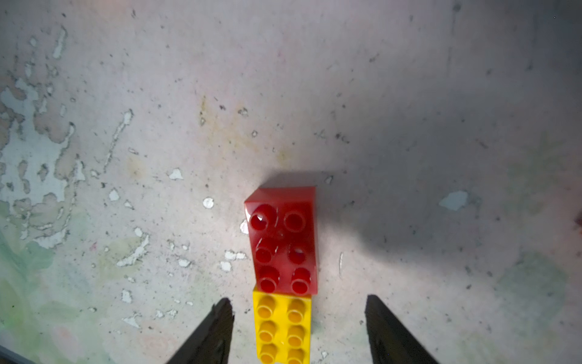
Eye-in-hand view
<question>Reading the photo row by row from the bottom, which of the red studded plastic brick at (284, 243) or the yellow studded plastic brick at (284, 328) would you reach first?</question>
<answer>the yellow studded plastic brick</answer>
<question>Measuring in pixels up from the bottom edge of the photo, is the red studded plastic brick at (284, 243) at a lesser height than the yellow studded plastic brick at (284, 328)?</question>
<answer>no</answer>
